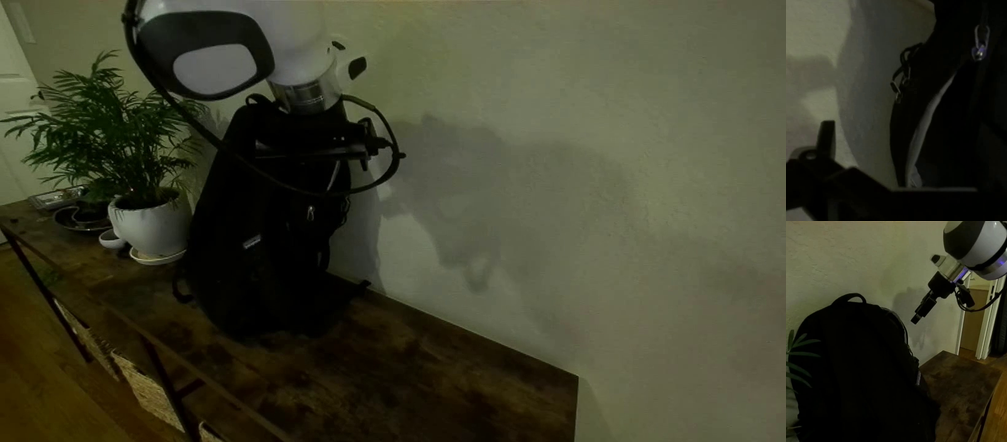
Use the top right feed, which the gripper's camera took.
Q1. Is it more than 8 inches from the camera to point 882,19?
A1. Yep.

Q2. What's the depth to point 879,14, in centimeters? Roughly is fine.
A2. 42 centimeters.

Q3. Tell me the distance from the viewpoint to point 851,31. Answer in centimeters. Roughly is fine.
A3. 37 centimeters.

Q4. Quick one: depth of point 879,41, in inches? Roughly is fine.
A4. 16 inches.

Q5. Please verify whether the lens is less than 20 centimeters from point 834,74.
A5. Nope.

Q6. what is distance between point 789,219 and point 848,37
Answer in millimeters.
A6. 245 millimeters.

